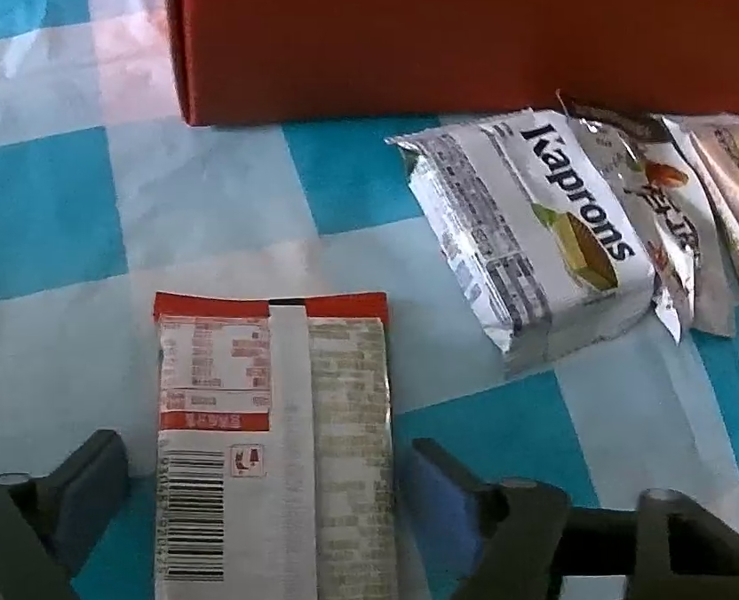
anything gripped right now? Nothing clearly gripped; fingers are open around a packet
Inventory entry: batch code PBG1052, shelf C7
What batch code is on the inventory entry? The batch code is PBG1052.
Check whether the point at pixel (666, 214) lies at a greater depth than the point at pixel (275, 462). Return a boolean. true
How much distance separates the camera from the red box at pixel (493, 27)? ~0.187 m
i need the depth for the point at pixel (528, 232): ~0.186 m
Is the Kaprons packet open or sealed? It looks sealed.
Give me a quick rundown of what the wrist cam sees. Several snack-type packets lie on a blue and white checked cloth, including a white one marked Kaprons and one showing its barcode side. A reddish-brown box-like object sits at the top, and dark gripper fingers show at the bottom.
